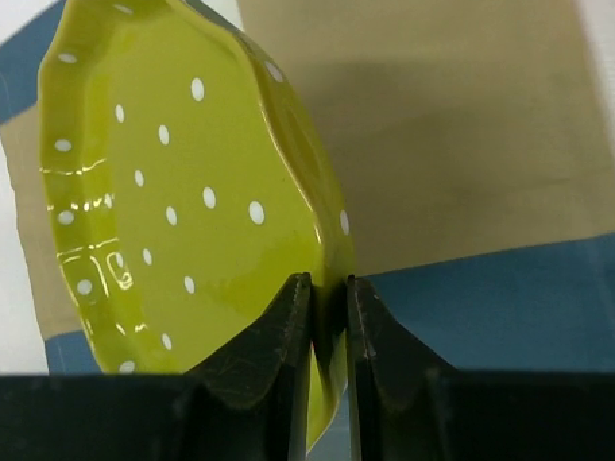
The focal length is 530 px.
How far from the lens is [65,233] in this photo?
262 millimetres

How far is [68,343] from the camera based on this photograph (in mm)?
464

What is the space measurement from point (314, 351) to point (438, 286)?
0.163 m

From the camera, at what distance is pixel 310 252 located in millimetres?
152

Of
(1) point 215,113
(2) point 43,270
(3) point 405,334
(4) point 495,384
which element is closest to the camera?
(4) point 495,384

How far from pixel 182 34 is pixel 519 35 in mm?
160

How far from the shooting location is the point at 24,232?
18.95 inches

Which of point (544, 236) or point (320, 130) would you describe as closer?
point (544, 236)

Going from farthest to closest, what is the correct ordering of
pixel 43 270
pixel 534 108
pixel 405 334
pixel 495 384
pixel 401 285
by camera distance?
1. pixel 43 270
2. pixel 401 285
3. pixel 534 108
4. pixel 405 334
5. pixel 495 384

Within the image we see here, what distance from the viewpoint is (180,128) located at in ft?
0.611

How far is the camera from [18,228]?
486mm

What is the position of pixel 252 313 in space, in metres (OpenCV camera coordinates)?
(-0.018, 0.028, 0.183)

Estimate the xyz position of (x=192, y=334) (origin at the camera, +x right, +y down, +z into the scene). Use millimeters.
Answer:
(-46, 42, 218)

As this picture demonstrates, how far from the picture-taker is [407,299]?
0.292 metres

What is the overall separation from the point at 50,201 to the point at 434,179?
0.626 ft

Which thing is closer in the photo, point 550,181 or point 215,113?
point 215,113

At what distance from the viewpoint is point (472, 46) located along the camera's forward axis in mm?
256

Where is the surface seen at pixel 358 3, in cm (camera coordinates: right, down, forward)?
(2.8, -12.5, 28.7)

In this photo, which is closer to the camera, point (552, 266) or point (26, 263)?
point (552, 266)

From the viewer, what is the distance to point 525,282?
257mm

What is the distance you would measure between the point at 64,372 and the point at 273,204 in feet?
1.367

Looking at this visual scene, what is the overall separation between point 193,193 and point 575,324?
0.185m

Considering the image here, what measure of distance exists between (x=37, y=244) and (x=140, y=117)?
0.323 meters
